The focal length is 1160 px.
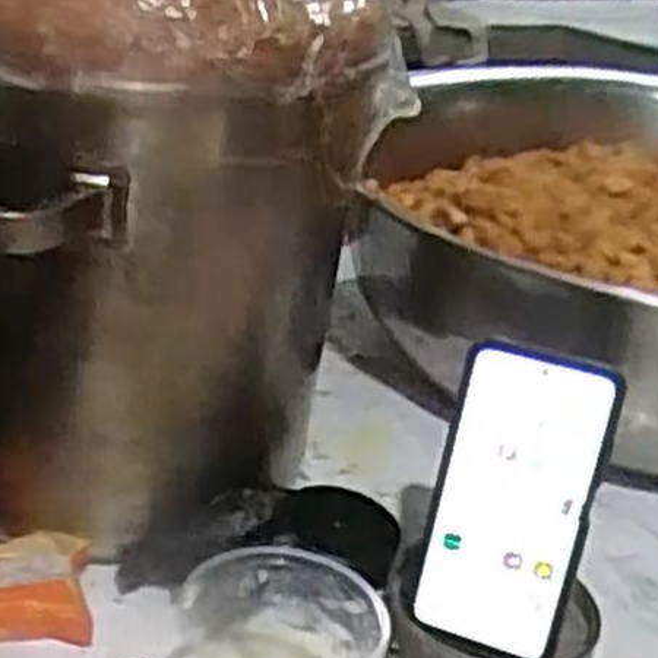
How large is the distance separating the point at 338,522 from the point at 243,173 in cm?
21.4

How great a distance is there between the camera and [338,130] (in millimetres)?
606

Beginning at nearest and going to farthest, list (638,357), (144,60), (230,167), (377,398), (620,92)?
(144,60)
(230,167)
(638,357)
(377,398)
(620,92)

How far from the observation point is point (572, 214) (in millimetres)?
871

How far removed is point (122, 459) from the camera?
0.631m

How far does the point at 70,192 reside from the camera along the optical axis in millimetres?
537

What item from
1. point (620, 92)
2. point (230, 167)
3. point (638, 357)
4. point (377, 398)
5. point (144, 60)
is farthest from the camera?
point (620, 92)

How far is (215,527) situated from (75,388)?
123 millimetres

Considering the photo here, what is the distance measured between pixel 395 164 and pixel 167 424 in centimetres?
69.4

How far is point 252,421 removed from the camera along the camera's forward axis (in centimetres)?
67.4

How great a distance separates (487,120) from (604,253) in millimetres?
412

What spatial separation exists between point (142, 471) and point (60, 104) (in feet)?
0.728

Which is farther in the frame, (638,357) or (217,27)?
(638,357)

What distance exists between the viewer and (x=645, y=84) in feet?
4.137

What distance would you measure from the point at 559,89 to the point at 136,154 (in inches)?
30.85

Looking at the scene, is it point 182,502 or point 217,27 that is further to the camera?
point 182,502

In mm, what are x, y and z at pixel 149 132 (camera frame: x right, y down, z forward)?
(-83, -91, 528)

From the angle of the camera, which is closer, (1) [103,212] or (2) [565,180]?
(1) [103,212]

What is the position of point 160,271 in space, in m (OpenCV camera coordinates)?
(-0.086, -0.030, 0.586)

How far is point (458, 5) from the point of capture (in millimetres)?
2853

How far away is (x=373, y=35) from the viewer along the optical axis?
598 millimetres

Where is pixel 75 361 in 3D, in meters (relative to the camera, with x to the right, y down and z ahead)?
(-0.133, 0.017, 0.596)

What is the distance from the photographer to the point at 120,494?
0.642 m
